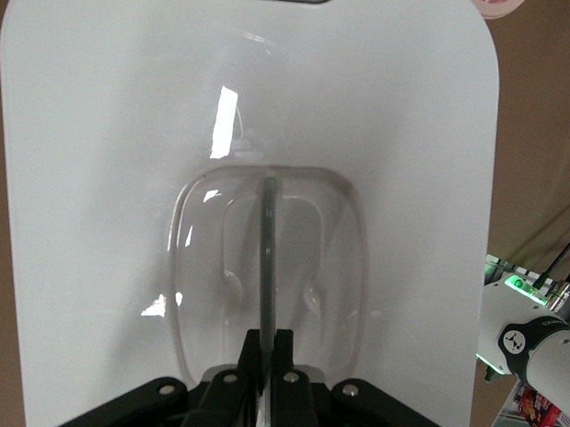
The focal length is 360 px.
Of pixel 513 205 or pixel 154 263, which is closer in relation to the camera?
pixel 154 263

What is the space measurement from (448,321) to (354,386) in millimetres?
108

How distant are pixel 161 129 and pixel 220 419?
0.425 ft

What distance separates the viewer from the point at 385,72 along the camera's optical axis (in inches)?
6.83

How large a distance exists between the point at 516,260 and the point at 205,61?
726mm

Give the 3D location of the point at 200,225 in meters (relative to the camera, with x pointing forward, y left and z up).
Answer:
(0.183, 0.043, -0.006)

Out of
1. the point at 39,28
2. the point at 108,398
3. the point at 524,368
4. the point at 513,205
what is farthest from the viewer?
the point at 513,205

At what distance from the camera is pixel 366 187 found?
7.28 inches

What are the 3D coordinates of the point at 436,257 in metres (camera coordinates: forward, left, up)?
(0.188, -0.080, -0.023)

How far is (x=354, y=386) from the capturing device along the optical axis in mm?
108

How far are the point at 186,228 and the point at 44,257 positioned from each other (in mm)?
64

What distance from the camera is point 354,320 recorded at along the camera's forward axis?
197mm

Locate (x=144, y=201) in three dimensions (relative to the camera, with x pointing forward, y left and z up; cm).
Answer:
(17.7, 6.9, 0.6)

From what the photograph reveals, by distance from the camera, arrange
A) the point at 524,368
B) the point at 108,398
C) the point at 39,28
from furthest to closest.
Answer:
the point at 524,368, the point at 108,398, the point at 39,28

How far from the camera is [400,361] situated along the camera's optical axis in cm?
19.4

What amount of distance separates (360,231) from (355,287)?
0.103 ft

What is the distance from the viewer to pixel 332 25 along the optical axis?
165mm

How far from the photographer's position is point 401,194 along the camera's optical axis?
0.185 m

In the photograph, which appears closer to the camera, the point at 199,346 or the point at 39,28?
the point at 39,28

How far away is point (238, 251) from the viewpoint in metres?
0.185

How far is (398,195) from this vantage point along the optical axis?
0.185 meters

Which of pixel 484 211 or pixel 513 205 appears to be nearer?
pixel 484 211

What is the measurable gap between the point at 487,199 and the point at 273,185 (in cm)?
11.0
